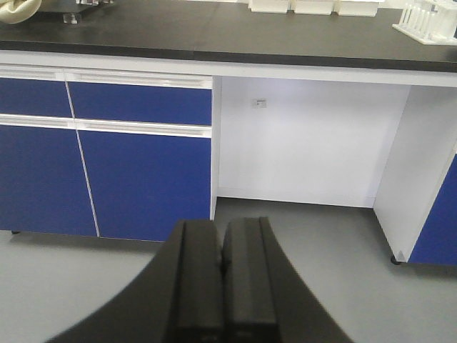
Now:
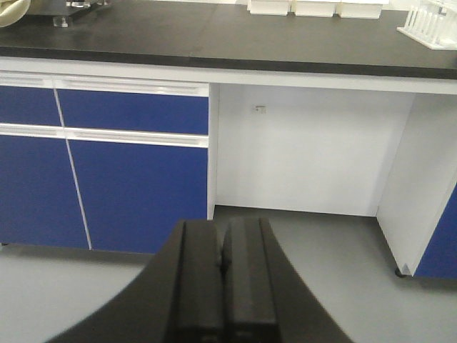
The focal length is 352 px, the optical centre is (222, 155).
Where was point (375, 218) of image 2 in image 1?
[372, 209]
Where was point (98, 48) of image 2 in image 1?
[108, 43]
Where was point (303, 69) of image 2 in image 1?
[301, 62]
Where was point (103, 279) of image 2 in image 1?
[110, 265]
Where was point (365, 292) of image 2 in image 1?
[362, 278]
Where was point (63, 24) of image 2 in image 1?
[73, 21]
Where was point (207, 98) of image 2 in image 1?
[210, 91]
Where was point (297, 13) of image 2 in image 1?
[296, 11]
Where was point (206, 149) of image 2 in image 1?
[210, 140]
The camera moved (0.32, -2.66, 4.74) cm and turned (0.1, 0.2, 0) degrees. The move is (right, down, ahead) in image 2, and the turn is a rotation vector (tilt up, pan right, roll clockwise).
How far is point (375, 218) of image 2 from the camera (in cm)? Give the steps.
In image 1: (372, 209)
Lens distortion: small
Without the rotation = (372, 209) rotated by (-0.1, -0.2, 0) degrees = (371, 210)
Disparity in y = 210 - 218 = -8 px, too small to triangulate
Depth ≈ 141.4 cm
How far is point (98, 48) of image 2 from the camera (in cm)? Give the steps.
In image 1: (108, 43)
Lens distortion: small
Without the rotation = (108, 43) rotated by (-0.1, -0.2, 0) degrees = (107, 44)
Disparity in x = 107 - 98 = 9 px, too small to triangulate
Depth ≈ 83.6 cm
